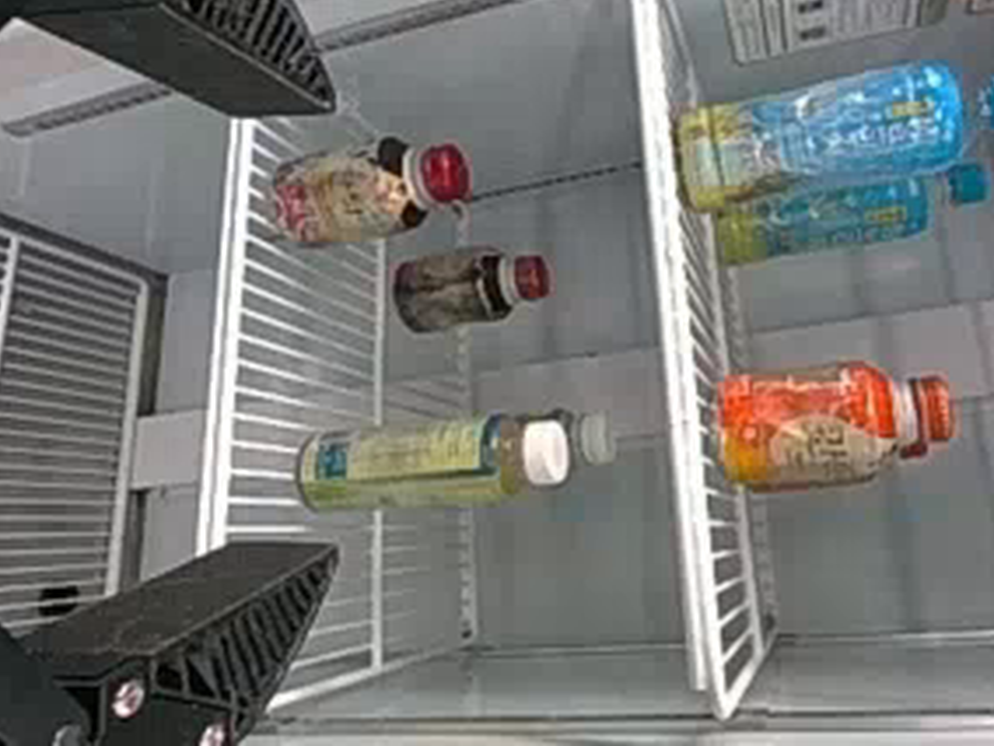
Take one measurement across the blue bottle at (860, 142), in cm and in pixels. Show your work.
Physical size ≈ 6.1 cm
Endpoints: (849, 78), (868, 182)
Apparent size = sqrt((868 - 849)^2 + (182 - 78)^2) = 106 px
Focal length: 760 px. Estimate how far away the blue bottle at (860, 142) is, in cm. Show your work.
Depth = focal length * physical size / apparent size = 760 * 6.1 / 106 = 43.7 cm
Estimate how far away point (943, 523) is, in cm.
67.0
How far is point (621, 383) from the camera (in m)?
0.747
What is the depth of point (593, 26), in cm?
57.2
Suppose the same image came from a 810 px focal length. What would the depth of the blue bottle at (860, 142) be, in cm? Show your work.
Depth = focal length * physical size / apparent size = 810 * 6.1 / 106 = 46.6 cm
